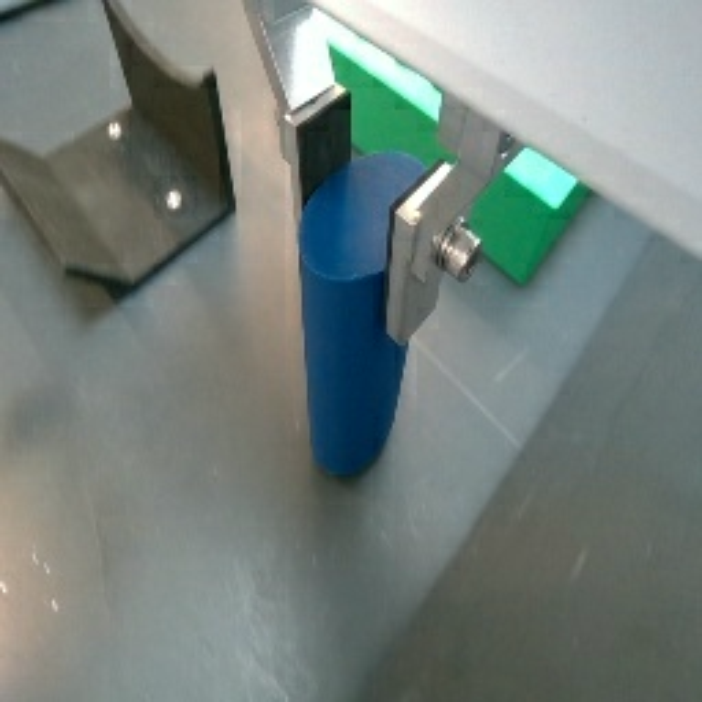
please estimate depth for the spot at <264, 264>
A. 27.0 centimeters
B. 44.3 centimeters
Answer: A. 27.0 centimeters
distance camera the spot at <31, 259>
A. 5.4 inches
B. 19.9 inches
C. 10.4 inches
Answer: C. 10.4 inches
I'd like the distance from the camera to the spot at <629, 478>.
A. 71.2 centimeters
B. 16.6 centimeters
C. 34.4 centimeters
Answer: B. 16.6 centimeters
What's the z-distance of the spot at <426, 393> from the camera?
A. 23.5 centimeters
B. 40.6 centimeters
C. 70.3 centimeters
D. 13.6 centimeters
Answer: A. 23.5 centimeters
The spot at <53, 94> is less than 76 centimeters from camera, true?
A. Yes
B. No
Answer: A. Yes
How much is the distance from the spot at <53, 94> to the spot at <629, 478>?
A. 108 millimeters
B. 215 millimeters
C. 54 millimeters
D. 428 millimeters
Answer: D. 428 millimeters
